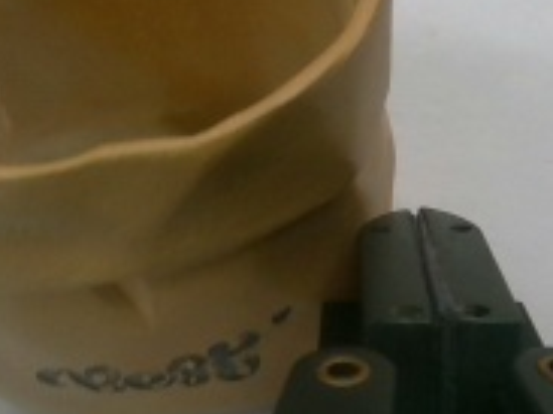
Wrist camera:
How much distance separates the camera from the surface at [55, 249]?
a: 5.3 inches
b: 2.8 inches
b
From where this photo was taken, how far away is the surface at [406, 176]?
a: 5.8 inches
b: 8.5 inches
a
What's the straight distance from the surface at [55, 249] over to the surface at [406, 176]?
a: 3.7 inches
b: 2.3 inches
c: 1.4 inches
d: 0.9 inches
a
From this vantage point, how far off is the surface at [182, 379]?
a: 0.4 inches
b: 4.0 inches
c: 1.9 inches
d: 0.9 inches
b
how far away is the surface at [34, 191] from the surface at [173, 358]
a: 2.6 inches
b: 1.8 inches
b
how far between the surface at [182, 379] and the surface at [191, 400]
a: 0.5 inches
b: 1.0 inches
a
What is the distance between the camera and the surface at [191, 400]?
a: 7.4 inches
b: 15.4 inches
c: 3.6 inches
c
